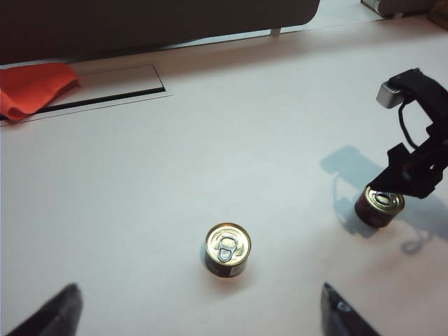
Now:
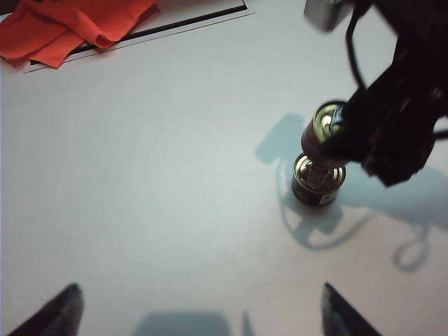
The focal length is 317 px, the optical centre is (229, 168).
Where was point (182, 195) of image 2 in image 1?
[94, 275]
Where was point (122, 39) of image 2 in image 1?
[37, 112]
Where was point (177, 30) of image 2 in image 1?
[97, 106]
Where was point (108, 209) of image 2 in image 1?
[9, 296]
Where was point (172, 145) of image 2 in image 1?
[86, 221]
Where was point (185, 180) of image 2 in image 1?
[99, 259]
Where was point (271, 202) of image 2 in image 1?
[188, 276]
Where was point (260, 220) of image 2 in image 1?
[176, 296]
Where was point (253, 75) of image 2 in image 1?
[171, 151]
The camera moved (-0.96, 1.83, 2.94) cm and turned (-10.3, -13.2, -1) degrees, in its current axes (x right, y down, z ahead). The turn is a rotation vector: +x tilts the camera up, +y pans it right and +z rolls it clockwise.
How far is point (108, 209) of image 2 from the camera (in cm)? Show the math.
In image 1: (9, 296)
Lens distortion: small
Without the rotation = (9, 296) rotated by (10.3, 13.2, 1) degrees = (110, 220)
Parallax in y = 220 - 209 = 11 px
Pixels from centre = 220 - 168 = 52 px
Depth = (focal length · move down - pixels from centre · move ahead) / parallax = (317 · 1.83 - 52 · 2.94) / 11 = (580.11 - 152.88) / 11 = 427.23 / 11 = 38.8 cm
